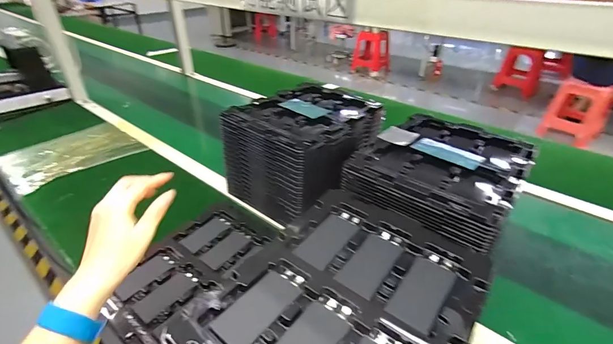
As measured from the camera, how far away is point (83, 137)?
887mm

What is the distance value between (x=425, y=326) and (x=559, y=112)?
2636 mm

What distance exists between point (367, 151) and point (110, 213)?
1.185ft

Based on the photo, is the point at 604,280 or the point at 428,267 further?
the point at 604,280

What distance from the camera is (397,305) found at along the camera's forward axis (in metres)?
0.317

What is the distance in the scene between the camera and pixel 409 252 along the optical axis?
373 mm

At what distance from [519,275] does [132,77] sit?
5.007 feet

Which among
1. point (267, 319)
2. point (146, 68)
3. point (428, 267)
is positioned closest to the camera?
point (267, 319)

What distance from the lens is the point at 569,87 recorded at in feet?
7.366

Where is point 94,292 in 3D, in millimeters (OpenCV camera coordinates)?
(-204, 116, 312)

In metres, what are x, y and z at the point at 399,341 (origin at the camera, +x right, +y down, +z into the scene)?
(0.083, 0.151, 0.288)

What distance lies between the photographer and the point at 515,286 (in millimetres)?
571

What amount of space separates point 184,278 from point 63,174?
49.8cm

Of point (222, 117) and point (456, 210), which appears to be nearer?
point (456, 210)

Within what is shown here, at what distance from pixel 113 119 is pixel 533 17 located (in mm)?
1047

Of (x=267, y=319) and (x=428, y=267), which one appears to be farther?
(x=428, y=267)

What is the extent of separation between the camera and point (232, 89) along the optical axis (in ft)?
4.814

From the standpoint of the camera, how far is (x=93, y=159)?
2.793 ft

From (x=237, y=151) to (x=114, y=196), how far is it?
289 millimetres

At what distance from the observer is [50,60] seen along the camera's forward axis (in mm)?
1083

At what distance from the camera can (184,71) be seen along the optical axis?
140.1 centimetres

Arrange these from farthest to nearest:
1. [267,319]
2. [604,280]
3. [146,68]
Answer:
[146,68] → [604,280] → [267,319]

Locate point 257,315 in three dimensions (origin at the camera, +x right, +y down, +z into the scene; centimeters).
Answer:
(-4.5, 13.4, 30.0)
